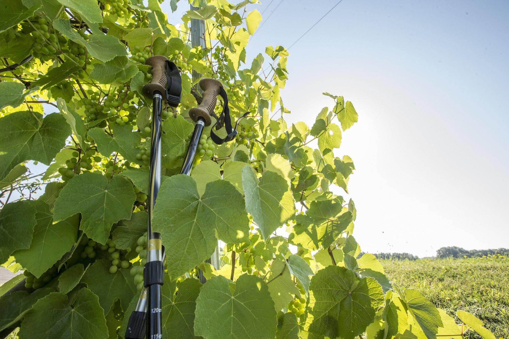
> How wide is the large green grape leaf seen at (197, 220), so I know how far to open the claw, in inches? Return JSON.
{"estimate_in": 6.0}
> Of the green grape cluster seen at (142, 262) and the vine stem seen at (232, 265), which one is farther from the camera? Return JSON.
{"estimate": "vine stem"}
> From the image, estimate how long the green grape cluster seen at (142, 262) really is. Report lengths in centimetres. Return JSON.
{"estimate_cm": 9.9}
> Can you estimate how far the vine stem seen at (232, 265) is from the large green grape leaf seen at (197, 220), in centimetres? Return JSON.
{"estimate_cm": 35.8}
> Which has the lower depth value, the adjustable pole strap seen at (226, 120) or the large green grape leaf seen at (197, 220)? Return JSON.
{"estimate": "large green grape leaf"}
